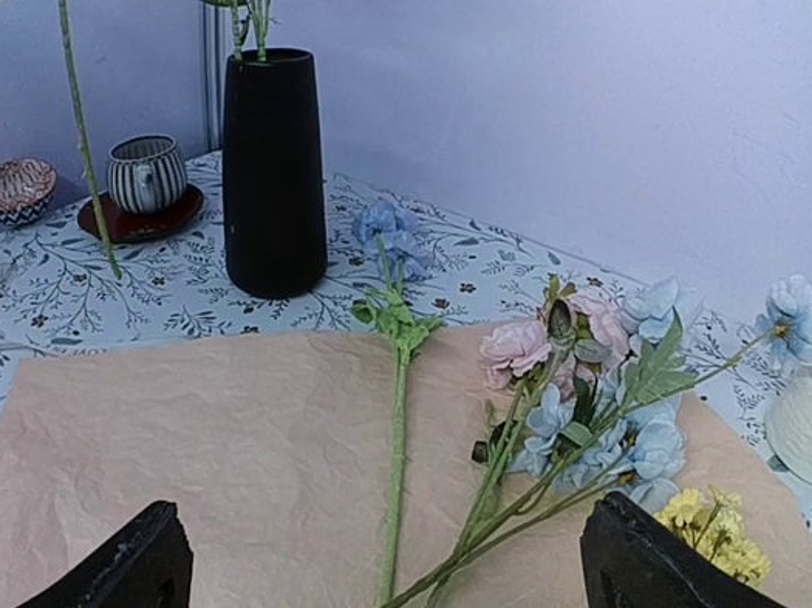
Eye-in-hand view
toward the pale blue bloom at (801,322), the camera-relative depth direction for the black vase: closer
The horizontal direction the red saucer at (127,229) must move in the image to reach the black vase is right.
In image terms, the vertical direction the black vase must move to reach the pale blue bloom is down.
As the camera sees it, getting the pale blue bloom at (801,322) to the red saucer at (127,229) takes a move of 56.5 centimeters left, 7.6 centimeters up and 28.8 centimeters forward.
